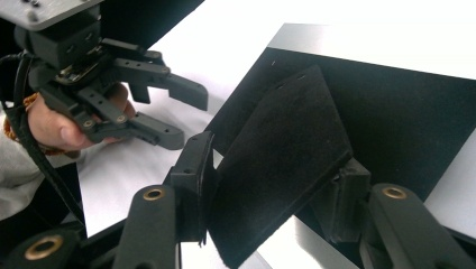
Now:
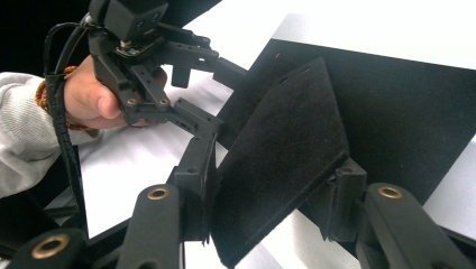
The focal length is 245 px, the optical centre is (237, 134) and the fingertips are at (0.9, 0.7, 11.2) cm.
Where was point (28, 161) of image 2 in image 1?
[12, 188]
